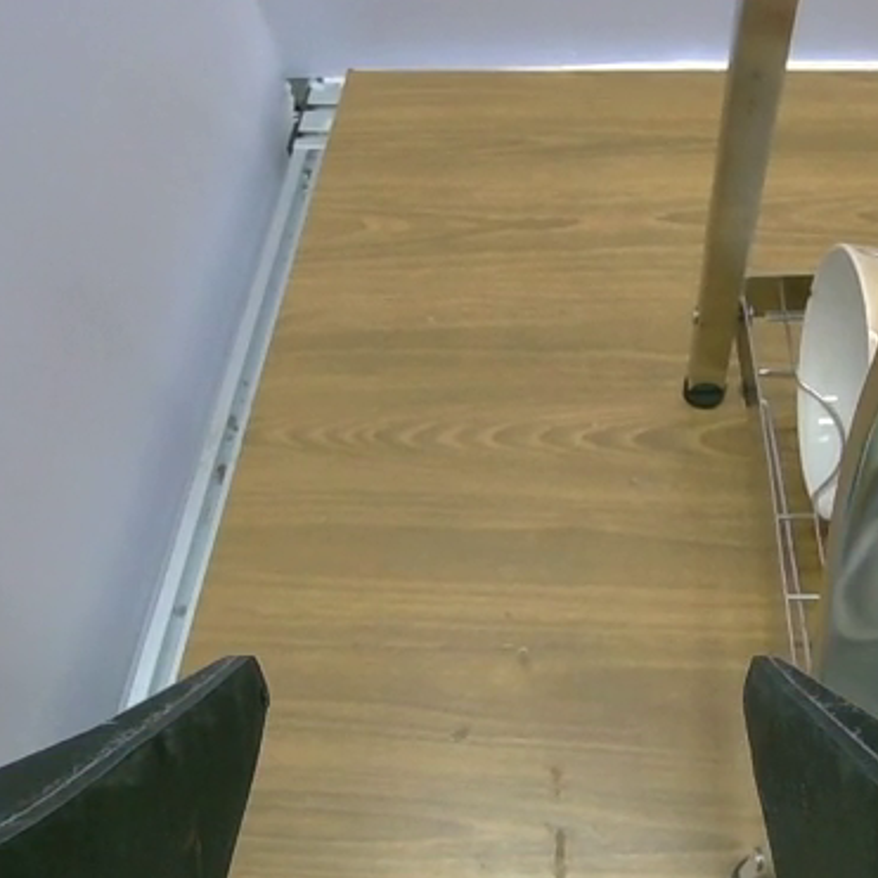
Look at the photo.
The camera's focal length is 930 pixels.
> Which of the gripper's sides, left or right, faces the beige cup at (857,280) from the wrist camera's view?
A) left
B) right
B
> Were the beige cup dragged directly away from the gripper, would it drift right or left in this view?
A) right
B) left
A
